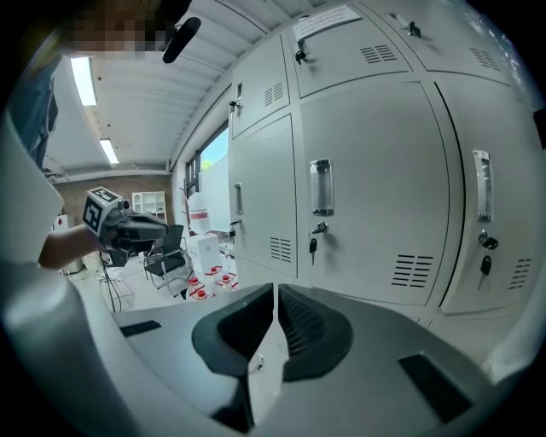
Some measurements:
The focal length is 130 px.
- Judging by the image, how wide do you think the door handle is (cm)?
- approximately 4.6 centimeters
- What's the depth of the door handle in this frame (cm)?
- approximately 25.6 centimeters
